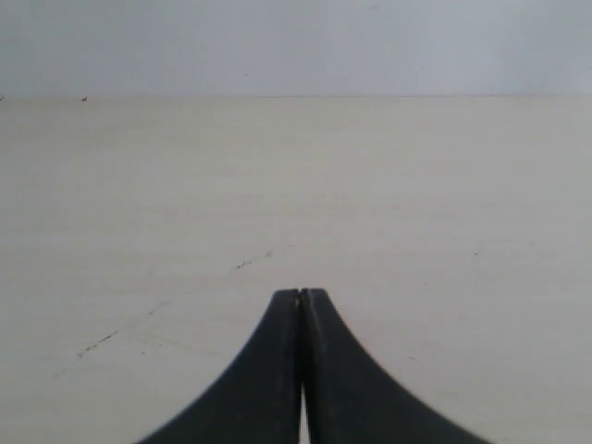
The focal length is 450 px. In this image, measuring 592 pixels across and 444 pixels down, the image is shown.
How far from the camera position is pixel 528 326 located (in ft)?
1.07

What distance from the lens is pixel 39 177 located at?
0.47 m

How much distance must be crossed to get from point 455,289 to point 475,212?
0.11 metres

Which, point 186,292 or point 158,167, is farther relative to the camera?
point 158,167

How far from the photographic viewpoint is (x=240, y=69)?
61.8 centimetres

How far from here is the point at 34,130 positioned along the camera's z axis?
54.6cm

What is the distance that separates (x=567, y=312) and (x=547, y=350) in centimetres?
4.5

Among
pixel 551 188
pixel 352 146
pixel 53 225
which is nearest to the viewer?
pixel 53 225

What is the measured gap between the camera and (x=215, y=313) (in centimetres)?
33.1

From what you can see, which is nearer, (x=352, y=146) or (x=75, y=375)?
(x=75, y=375)

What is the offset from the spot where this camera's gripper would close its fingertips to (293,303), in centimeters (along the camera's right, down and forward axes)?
(-0.2, -0.8, -1.4)

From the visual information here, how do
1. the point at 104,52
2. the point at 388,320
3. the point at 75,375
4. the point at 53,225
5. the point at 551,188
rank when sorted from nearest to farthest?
the point at 75,375
the point at 388,320
the point at 53,225
the point at 551,188
the point at 104,52

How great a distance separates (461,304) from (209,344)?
0.19m

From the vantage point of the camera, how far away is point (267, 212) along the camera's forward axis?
1.406ft

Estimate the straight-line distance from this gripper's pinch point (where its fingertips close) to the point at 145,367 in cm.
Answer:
21.3

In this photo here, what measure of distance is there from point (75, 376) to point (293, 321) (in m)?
0.25

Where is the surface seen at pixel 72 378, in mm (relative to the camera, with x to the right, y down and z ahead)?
(-138, 111, 287)

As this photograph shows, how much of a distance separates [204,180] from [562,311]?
334 millimetres

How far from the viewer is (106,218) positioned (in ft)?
1.36

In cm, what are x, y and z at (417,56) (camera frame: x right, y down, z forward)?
(16.9, -19.8, 62.8)

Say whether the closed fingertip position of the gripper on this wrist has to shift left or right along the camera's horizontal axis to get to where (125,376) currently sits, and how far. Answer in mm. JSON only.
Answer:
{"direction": "left", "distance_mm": 108}

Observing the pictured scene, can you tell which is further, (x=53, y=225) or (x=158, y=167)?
(x=158, y=167)

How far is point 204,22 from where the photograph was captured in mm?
581

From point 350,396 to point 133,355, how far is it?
0.27 meters

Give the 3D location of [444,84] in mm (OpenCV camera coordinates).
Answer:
(214, -167, 654)

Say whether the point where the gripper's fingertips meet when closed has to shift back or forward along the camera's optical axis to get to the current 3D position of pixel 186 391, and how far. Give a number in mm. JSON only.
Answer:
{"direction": "forward", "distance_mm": 162}

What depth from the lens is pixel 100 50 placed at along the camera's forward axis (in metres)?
0.59
